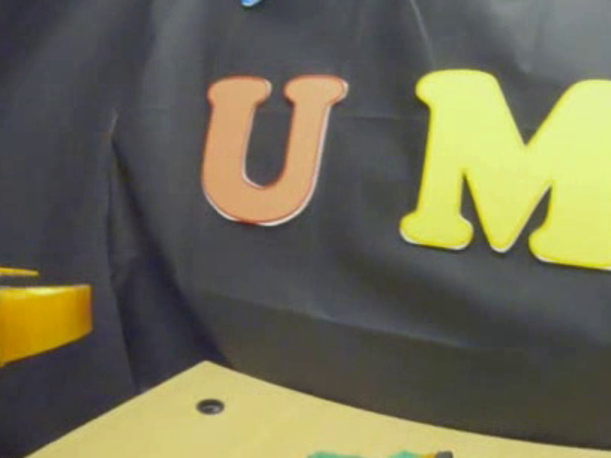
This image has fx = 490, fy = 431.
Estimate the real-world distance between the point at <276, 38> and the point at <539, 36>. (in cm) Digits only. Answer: 47.0
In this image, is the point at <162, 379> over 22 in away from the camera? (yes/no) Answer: yes
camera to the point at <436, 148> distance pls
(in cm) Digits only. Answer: 69.5
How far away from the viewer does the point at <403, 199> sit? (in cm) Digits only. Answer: 73.0
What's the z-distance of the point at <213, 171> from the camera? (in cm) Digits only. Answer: 91.3
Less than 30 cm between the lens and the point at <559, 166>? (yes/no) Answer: no
